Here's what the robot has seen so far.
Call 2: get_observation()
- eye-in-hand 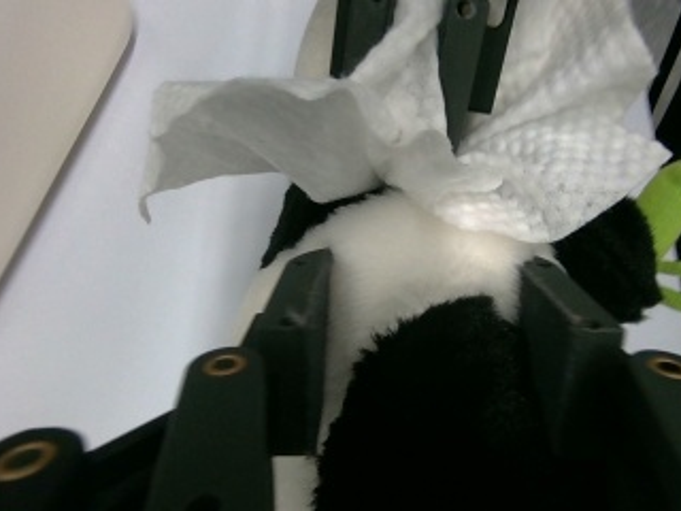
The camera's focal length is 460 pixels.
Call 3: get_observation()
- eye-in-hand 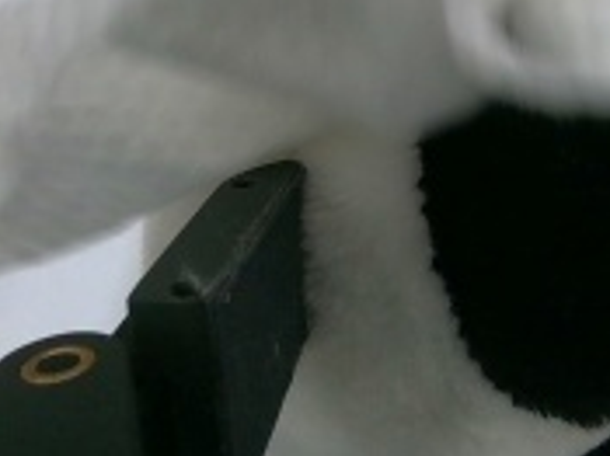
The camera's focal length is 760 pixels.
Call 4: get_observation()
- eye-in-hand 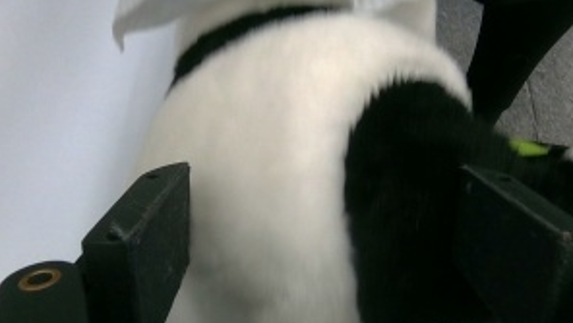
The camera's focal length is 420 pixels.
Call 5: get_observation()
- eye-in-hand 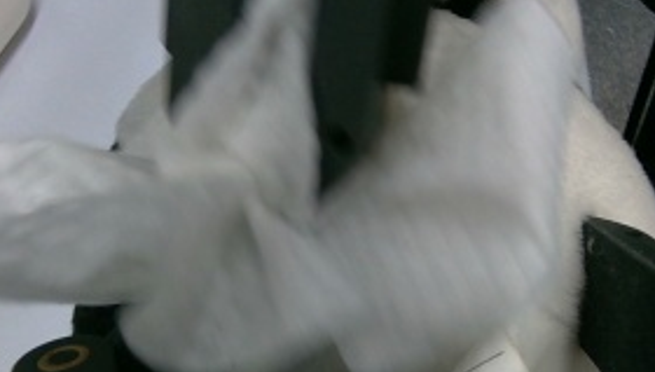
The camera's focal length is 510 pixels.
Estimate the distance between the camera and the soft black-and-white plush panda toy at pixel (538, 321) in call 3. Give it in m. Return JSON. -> {"estimate_m": 0.105}
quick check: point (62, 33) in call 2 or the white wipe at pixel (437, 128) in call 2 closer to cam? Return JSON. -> {"estimate": "white wipe at pixel (437, 128) in call 2"}
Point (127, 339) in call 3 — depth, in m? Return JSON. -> {"estimate_m": 0.073}
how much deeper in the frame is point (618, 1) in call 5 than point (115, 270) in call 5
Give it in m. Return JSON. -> {"estimate_m": 1.027}
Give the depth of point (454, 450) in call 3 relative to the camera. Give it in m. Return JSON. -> {"estimate_m": 0.118}
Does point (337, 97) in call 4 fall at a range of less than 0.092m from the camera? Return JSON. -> {"estimate": false}
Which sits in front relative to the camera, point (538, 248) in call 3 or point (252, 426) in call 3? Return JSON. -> {"estimate": "point (252, 426) in call 3"}
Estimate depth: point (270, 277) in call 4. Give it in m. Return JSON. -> {"estimate_m": 0.119}
